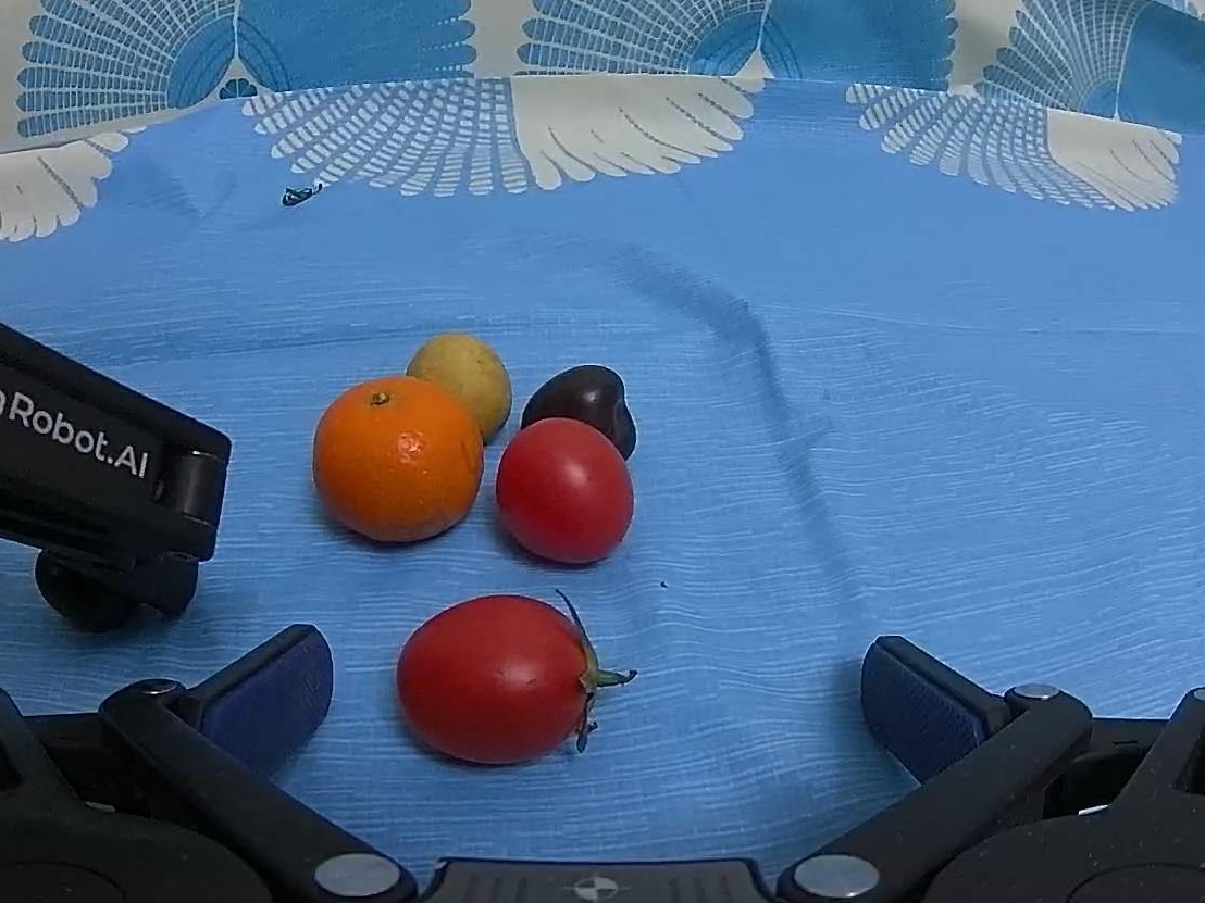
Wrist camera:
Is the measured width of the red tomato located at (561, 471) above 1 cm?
Yep
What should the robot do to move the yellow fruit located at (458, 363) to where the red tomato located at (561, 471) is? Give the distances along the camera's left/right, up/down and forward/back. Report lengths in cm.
2.7 cm to the right, then 2.6 cm down, then 3.3 cm back
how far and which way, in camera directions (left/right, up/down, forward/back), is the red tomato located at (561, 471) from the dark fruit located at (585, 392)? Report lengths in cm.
0.4 cm to the left, then 1.8 cm down, then 2.5 cm back
